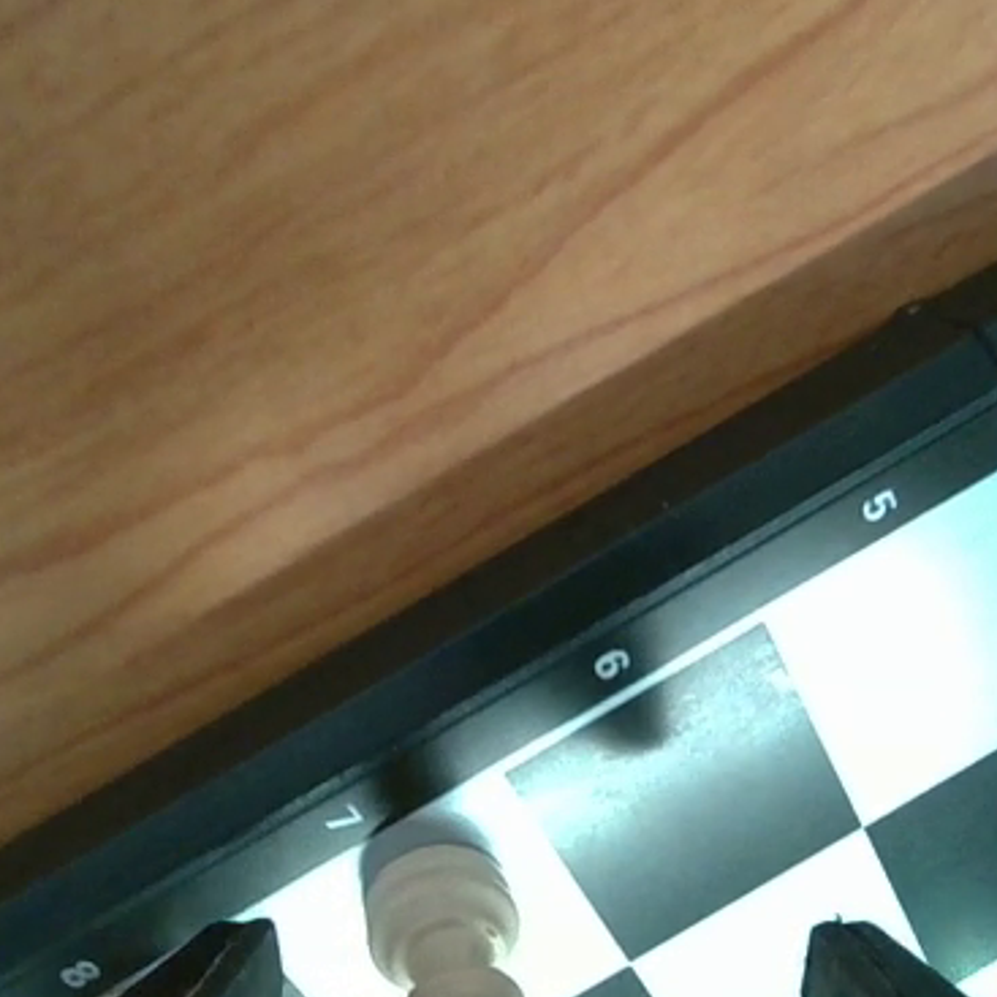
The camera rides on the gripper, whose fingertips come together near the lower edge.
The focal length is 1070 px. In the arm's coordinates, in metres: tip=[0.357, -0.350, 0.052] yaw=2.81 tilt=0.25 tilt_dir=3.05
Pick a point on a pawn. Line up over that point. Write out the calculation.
Pawn: at (444, 916)
Where the gripper would land: (530, 941)
Error right in the image ~ -0.008 m
Error up in the image ~ 0.001 m
Image right, in the arm's axes = (cos(yaw), sin(yaw)) = (cos(2.81), sin(2.81)) = (-0.946, 0.326)
Image up, in the arm's axes = (-sin(yaw), cos(yaw)) = (-0.326, -0.946)
Move = error right * image right + error up * image up = -0.008 * (-0.946, 0.326) + 0.001 * (-0.326, -0.946) = (0.007, -0.004) m
New position = tip + move = (0.357, -0.350) + (0.007, -0.004) = (0.364, -0.354) m
Distance to move = sqrt(0.007**2 + (-0.004)**2) = 0.008 m
Lined up before the move (within 0.02 m)? 0.008 < 0.02, so yes
